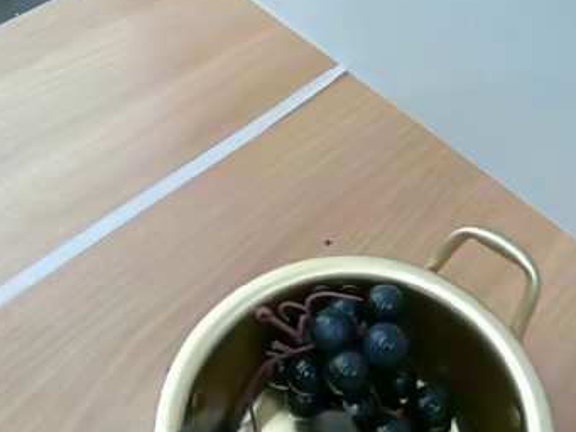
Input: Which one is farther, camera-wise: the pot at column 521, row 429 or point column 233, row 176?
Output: point column 233, row 176
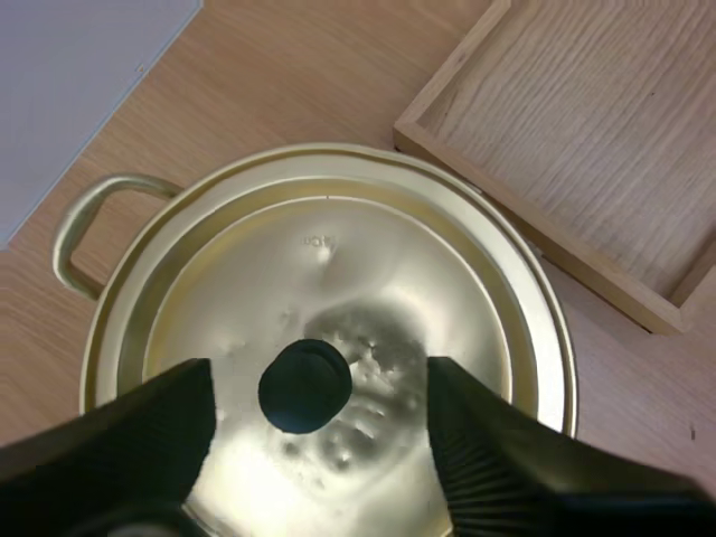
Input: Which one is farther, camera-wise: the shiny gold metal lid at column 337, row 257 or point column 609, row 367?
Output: point column 609, row 367
